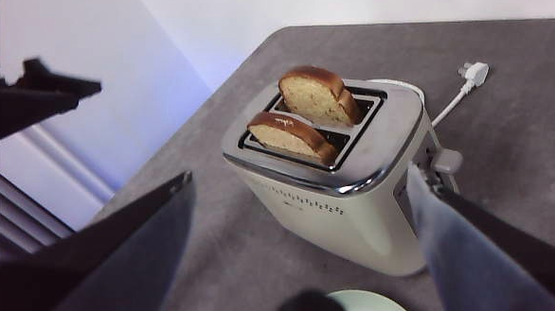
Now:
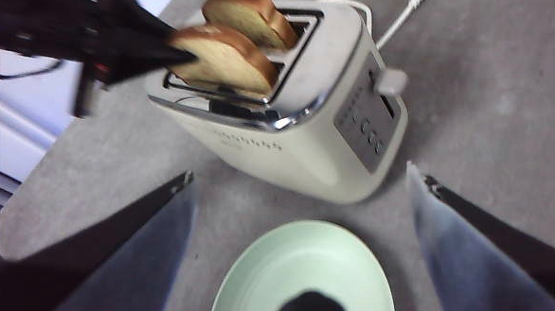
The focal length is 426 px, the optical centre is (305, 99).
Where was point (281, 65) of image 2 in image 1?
[346, 137]
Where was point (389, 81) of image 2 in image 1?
[445, 160]
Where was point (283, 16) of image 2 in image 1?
[350, 94]
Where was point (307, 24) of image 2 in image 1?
[371, 102]
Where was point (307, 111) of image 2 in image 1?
[369, 180]
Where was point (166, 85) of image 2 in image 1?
[241, 146]
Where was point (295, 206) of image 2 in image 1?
[345, 274]
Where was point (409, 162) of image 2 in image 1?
hidden
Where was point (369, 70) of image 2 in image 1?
[427, 148]
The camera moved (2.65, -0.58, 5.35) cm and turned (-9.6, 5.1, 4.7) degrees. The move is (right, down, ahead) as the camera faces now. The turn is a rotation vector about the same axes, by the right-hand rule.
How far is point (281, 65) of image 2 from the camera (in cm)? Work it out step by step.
Same point in image 1: (346, 137)
Lens distortion: small
Without the rotation = (346, 137) rotated by (9.6, -5.1, -4.7) degrees = (308, 64)
Disparity in x = 308 − 281 = 27 px
Pixels from centre = 308 − 305 = 3 px
Depth = (focal length × move right − pixels from centre × move ahead) / disparity = (426 × 2.65 − 3 × 5.35) / 27 = (1128.9 − 16.05) / 27 = 1112.85 / 27 = 41.2 cm
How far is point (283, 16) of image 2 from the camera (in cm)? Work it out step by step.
Same point in image 1: (350, 94)
Lens distortion: small
Without the rotation = (350, 94) rotated by (9.6, -5.1, -4.7) degrees = (309, 20)
Disparity in x = 309 − 283 = 26 px
Pixels from centre = 309 − 305 = 4 px
Depth = (focal length × move right − pixels from centre × move ahead) / disparity = (426 × 2.65 − 4 × 5.35) / 26 = (1128.9 − 21.4) / 26 = 1107.5 / 26 = 42.6 cm
